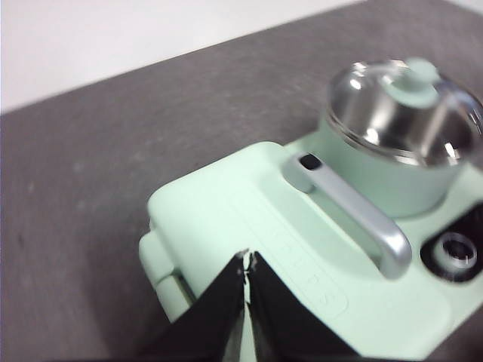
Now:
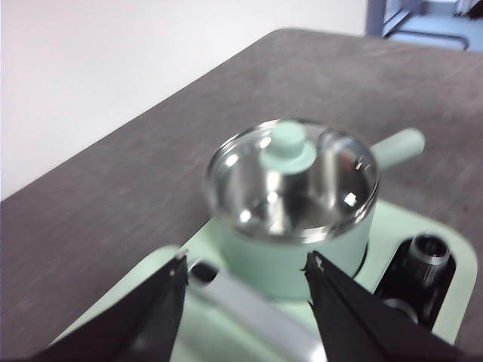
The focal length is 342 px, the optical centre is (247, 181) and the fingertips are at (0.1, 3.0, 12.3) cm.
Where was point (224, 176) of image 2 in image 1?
[345, 93]
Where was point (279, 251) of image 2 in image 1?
[379, 162]
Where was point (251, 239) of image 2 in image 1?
[357, 145]
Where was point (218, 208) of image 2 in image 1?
[332, 117]
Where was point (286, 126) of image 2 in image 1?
[420, 62]
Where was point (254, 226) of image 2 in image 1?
[362, 137]
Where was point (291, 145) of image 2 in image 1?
[419, 80]
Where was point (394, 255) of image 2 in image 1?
[472, 209]
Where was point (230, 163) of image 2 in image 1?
[354, 84]
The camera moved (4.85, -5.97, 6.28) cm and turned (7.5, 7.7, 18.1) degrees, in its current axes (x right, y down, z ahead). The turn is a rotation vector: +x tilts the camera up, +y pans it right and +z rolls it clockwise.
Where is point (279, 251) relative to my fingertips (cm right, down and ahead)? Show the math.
In image 1: (379, 162)
Lens distortion: small
Corrected for the turn = (379, 162) rotated by (-7.5, -7.7, -18.1) degrees = (324, 175)
Parallax in y = 175 - 251 = -76 px
Pixels from centre = 175 - 181 = -6 px
Depth = (focal length * move down - pixels from centre * move ahead) / parallax = (342 * (-5.97) - (-6) * 6.28) / (-76) = (-2041.74 - (-37.68)) / (-76) = -2004.06 / (-76) = 26.4 cm
Right of the camera = (x - centre x) * depth / focal length = (279 - 247) * 26.4 / 342 = 2.5 cm
Down from the camera = (y - centre y) * depth / focal length = (251 - 181) * 26.4 / 342 = 5.4 cm
From the fingertips = (right, down, depth) - fingertips = (2.5, 5.4, 26.4) - (0.1, 3.0, 12.3) = (2.4, 2.4, 14.1) cm
Between the fingers? no
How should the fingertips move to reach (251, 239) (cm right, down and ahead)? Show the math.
In image 1: (357, 145)
Lens distortion: small
Corrected for the turn = (357, 145) rotated by (-7.5, -7.7, -18.1) degrees = (299, 166)
Parallax in y = 166 - 239 = -73 px
Pixels from centre = 166 - 181 = -15 px
Depth = (focal length * move down - pixels from centre * move ahead) / parallax = (342 * (-5.97) - (-15) * 6.28) / (-73) = (-2041.74 - (-94.2)) / (-73) = -1947.54 / (-73) = 26.7 cm
Right of the camera = (x - centre x) * depth / focal length = (251 - 247) * 26.7 / 342 = 0.3 cm
Down from the camera = (y - centre y) * depth / focal length = (239 - 181) * 26.7 / 342 = 4.5 cm
From the fingertips = (right, down, depth) - fingertips = (0.3, 4.5, 26.7) - (0.1, 3.0, 12.3) = (0.2, 1.5, 14.4) cm
Between the fingers? no
